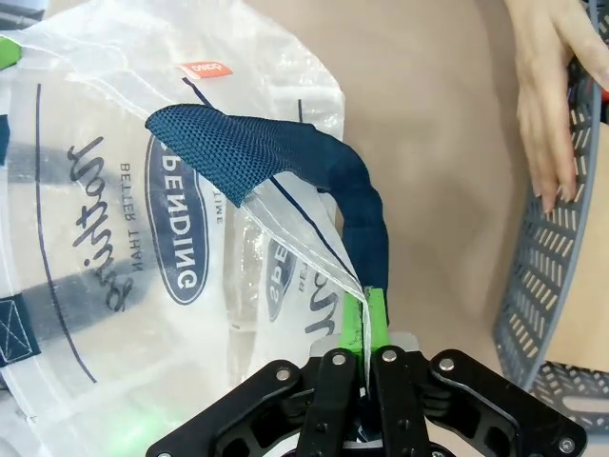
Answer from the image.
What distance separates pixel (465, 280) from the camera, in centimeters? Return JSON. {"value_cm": 22.2}
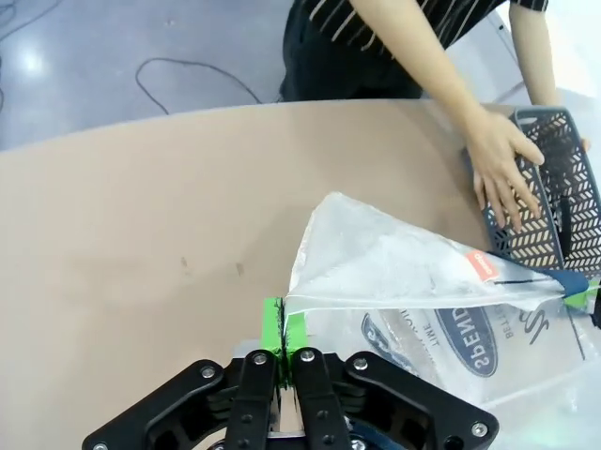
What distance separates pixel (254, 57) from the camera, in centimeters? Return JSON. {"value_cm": 141.5}
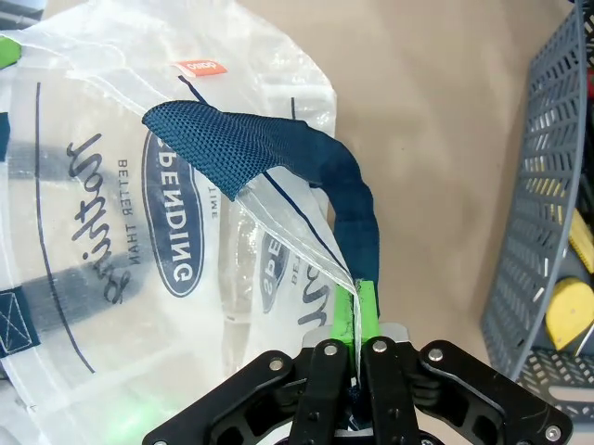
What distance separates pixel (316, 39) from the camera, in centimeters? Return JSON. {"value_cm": 22.8}
